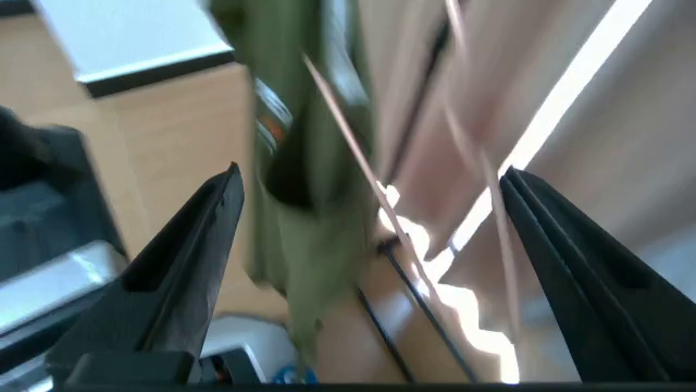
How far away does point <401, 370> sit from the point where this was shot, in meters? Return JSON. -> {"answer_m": 0.994}
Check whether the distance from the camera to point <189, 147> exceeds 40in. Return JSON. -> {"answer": true}
